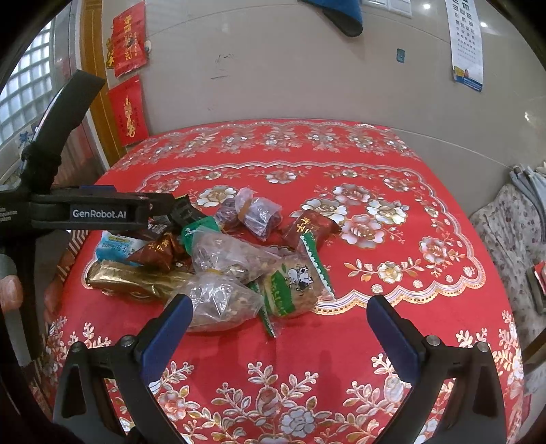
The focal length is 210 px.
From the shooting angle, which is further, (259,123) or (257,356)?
(259,123)

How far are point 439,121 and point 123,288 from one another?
3.071 ft

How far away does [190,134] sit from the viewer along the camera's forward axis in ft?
1.763

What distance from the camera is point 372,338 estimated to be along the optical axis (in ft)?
0.510

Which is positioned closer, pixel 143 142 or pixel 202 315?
pixel 202 315

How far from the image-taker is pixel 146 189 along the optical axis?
334mm

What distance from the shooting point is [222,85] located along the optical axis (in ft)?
1.673

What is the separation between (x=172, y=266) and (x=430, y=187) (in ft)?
1.413

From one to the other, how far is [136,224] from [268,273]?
117 mm

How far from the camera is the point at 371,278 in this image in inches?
7.81

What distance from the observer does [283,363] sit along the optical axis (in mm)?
147

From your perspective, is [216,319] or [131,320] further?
[131,320]

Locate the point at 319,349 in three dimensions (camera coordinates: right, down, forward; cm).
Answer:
(3.4, 9.5, 15.4)

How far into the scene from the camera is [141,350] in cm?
5.7

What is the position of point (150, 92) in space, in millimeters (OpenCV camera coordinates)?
(-440, -492, 495)

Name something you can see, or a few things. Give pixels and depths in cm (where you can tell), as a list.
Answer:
- green cookie pack [293, 290]: 15.4 cm
- brown candy pack [310, 227]

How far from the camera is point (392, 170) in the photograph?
349mm

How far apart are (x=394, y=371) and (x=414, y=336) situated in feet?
0.355
